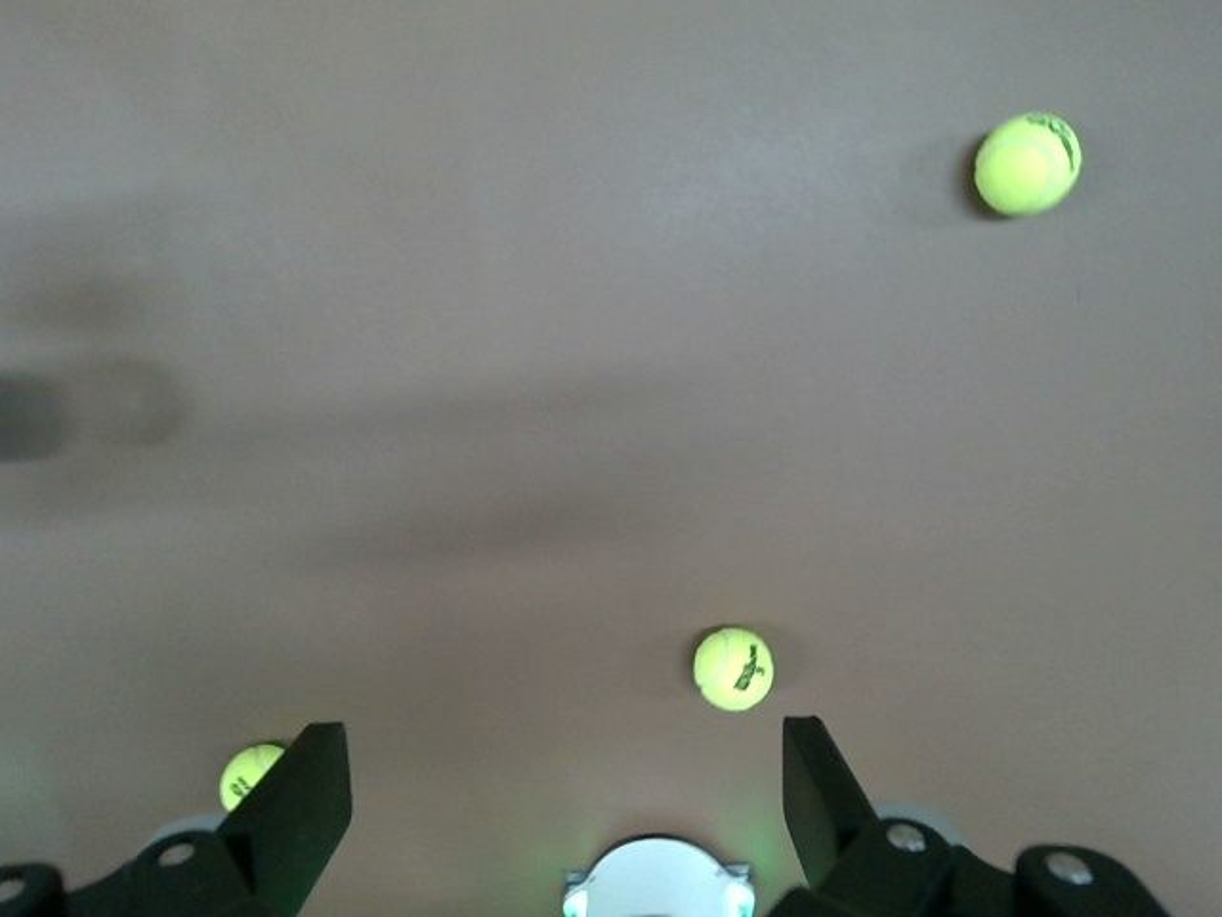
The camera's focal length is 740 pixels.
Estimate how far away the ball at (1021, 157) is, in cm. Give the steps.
Real span ≈ 6.7 cm
Endpoints: (994, 130), (1061, 197)
Span in pixels = √((1061 − 994)² + (197 − 130)²) = 95 px
Depth = focal length × real span / span in pixels = 740 × 6.7 / 95 = 52.2 cm
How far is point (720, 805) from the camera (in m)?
0.719
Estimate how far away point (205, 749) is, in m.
0.736
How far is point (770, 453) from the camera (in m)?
0.624
